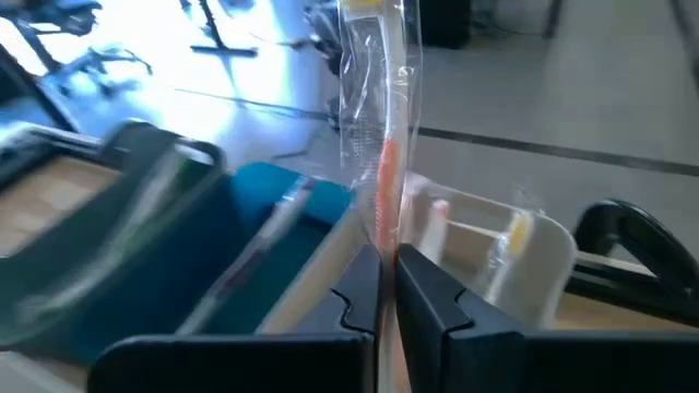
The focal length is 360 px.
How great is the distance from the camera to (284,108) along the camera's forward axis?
2.17m

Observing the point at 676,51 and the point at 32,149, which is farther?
the point at 676,51

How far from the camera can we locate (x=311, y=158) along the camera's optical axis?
5.873 ft

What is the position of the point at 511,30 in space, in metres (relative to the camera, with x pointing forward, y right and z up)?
(2.603, 1.147, 1.231)

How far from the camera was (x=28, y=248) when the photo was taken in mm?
298

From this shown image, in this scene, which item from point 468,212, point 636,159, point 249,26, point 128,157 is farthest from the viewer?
point 249,26

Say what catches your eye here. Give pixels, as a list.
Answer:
- orange toothbrush [384,174]

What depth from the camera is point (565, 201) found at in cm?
139.5

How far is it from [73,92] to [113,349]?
11.628ft

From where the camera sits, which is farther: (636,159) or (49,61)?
(49,61)

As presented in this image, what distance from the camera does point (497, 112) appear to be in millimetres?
1885

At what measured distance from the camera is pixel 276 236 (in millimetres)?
280

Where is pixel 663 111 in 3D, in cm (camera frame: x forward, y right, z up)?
(171.0, 149.6, 41.1)

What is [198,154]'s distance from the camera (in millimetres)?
342

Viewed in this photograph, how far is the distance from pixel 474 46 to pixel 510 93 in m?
0.68

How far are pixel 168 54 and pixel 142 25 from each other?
0.45 m

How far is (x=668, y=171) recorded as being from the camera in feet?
4.71

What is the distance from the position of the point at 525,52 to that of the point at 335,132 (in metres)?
1.42
